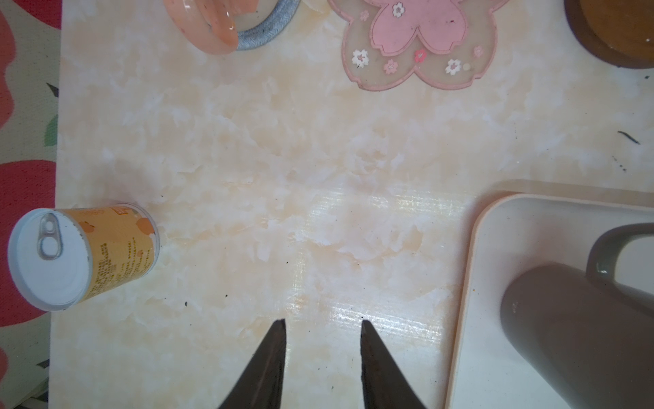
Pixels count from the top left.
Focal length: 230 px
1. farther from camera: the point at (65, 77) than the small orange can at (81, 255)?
Yep
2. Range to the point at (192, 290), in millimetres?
About 226 millimetres from the camera.
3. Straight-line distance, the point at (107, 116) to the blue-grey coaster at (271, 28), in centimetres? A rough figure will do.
About 19 centimetres, straight-line.
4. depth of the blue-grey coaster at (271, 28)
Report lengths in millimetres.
It's 197 millimetres away.
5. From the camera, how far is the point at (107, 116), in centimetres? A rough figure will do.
Maybe 23 centimetres.
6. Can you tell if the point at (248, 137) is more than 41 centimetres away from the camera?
Nope
